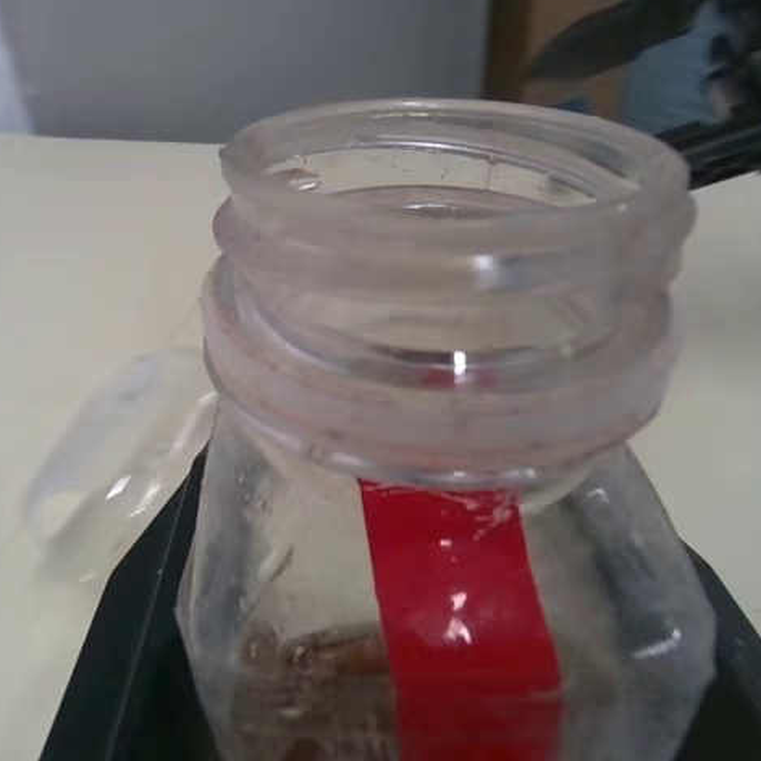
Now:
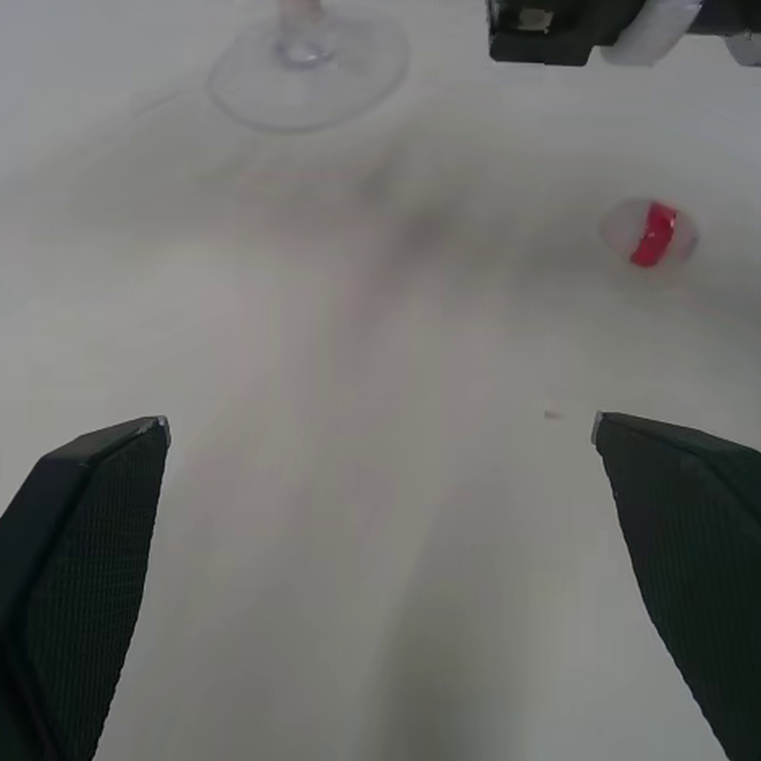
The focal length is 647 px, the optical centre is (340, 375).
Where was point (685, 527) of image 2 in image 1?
on the gripper
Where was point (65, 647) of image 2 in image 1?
on the gripper
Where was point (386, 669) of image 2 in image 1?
out of view
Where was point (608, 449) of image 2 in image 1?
on the gripper
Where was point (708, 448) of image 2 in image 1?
on the gripper
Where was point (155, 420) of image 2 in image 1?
on the gripper
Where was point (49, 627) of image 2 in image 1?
on the gripper
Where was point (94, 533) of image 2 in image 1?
on the gripper
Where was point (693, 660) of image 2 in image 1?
on the gripper
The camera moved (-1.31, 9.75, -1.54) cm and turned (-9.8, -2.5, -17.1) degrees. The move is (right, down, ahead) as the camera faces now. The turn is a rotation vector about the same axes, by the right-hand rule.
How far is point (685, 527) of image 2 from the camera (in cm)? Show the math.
Match in image 1: it moves with the camera, so can't triangulate
Depth ≈ 7.8 cm
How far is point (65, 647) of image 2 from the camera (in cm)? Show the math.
Match in image 1: it moves with the camera, so can't triangulate
Depth ≈ 6.4 cm
